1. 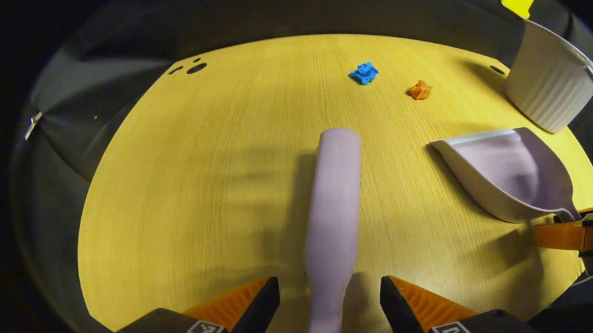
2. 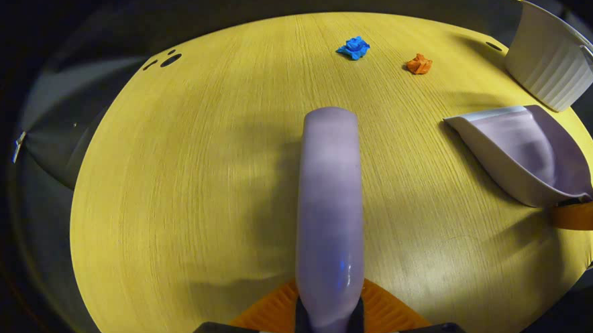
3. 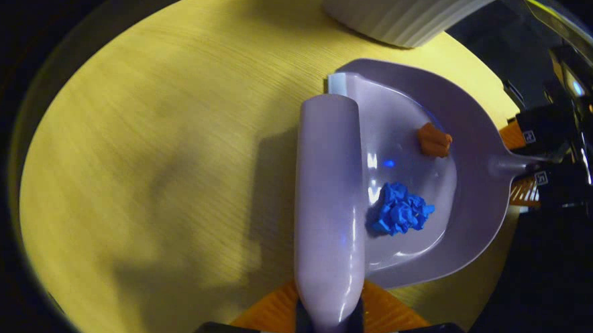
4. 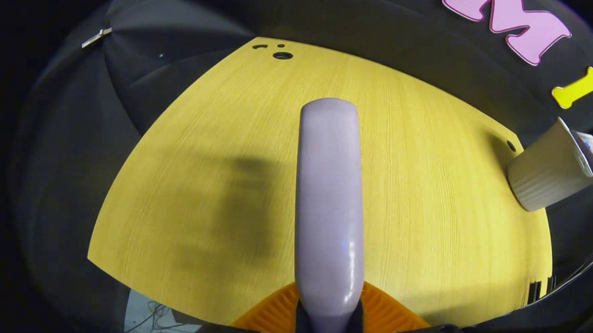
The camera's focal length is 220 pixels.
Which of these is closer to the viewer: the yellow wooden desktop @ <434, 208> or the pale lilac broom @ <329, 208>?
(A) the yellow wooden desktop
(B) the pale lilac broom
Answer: (B) the pale lilac broom
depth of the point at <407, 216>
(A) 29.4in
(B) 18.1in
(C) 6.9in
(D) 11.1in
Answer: (D) 11.1in
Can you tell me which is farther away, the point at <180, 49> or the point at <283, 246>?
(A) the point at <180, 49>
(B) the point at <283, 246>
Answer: (A) the point at <180, 49>
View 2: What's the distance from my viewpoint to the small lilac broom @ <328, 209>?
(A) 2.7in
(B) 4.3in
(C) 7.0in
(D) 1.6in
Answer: (B) 4.3in
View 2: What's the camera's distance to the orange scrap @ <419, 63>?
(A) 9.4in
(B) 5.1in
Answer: (A) 9.4in
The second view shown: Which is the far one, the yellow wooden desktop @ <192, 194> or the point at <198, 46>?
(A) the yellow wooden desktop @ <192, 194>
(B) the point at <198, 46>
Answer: (B) the point at <198, 46>
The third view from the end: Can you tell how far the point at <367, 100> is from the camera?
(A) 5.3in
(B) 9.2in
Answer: (B) 9.2in
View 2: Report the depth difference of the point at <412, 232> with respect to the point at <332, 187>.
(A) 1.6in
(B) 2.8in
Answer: (A) 1.6in
